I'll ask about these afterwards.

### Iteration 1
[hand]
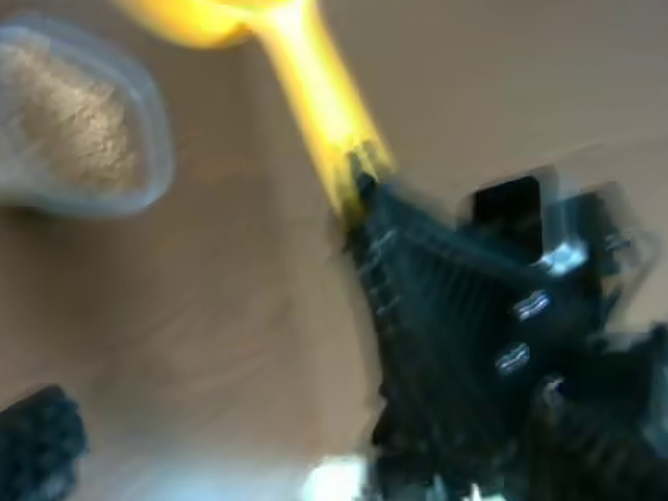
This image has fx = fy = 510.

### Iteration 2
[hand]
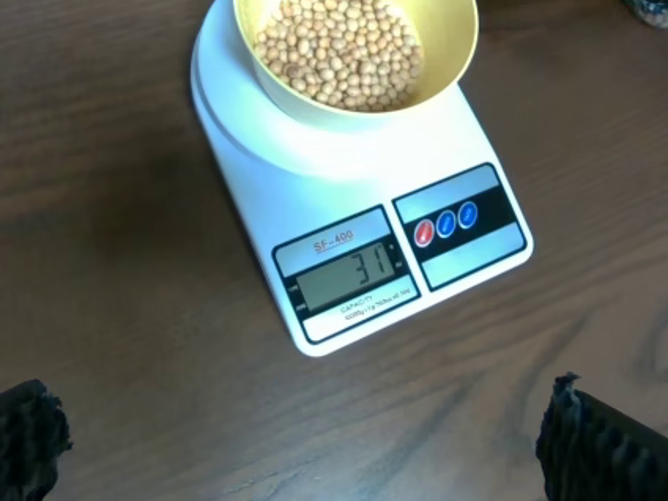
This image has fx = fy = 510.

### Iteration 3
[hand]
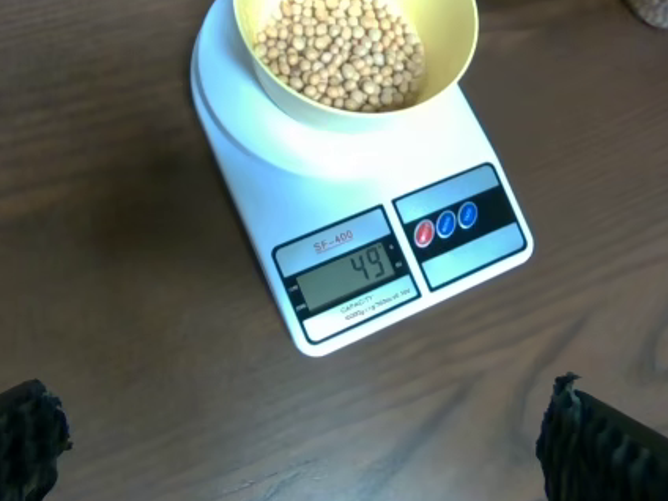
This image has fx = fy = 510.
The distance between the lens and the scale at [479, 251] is 293 mm.
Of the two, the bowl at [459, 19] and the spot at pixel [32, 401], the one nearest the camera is the spot at pixel [32, 401].
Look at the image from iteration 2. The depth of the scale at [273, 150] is 267 mm.
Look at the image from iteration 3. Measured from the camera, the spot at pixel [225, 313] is 275 mm away.
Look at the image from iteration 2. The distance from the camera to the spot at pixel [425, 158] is 294 mm.
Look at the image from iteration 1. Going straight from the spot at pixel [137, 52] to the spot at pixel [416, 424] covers 556 mm.
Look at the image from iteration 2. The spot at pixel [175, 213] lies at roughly 285 mm from the camera.
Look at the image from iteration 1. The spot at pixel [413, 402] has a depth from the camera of 150 mm.
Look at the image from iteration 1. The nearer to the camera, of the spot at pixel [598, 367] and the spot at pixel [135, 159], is the spot at pixel [598, 367].
